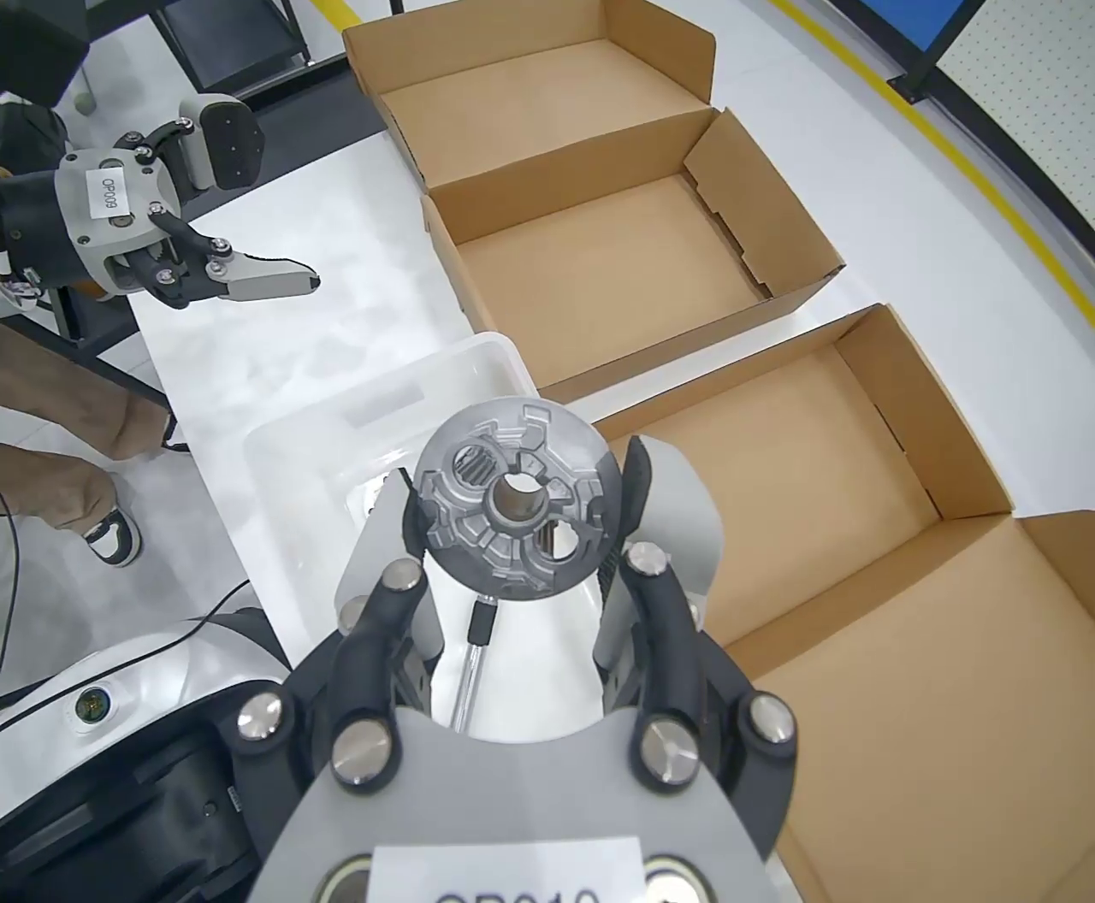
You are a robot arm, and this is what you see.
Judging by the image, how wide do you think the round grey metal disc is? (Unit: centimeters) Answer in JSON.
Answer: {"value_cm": 5.3}
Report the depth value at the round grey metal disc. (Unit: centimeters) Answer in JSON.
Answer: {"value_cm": 11.1}
